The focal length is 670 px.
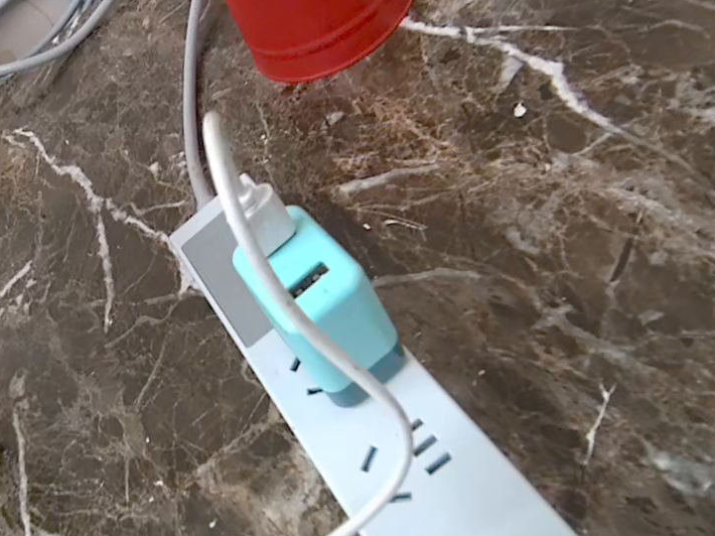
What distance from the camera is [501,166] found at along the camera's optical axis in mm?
287

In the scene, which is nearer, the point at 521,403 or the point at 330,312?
the point at 330,312

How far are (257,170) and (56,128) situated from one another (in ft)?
0.616

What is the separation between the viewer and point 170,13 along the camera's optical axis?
0.455m

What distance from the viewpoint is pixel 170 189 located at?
0.350m

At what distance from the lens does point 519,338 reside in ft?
0.798

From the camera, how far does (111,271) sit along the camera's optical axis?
0.329m

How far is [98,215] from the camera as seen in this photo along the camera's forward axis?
0.359 metres

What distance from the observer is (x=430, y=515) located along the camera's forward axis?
0.608ft

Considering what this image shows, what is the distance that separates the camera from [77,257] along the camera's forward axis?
1.129 feet

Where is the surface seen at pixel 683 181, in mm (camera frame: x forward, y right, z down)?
(259, 102, -25)

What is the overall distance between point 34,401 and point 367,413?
0.182 meters

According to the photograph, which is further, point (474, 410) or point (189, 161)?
point (189, 161)

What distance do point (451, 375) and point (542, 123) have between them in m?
0.106

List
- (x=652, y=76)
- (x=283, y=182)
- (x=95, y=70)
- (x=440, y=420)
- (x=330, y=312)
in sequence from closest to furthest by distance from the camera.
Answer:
(x=330, y=312), (x=440, y=420), (x=652, y=76), (x=283, y=182), (x=95, y=70)

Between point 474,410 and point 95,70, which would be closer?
point 474,410

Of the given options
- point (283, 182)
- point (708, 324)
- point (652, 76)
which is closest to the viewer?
point (708, 324)

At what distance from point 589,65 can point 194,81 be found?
0.675 ft

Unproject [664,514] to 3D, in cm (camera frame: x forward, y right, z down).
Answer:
(20.2, 7.8, 6.3)

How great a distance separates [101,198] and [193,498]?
194 millimetres

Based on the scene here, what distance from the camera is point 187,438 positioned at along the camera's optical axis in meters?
0.258

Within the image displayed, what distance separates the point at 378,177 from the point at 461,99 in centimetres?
4.7

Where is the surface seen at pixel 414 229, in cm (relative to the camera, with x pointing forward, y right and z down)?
(28.2, 1.9, -1.3)
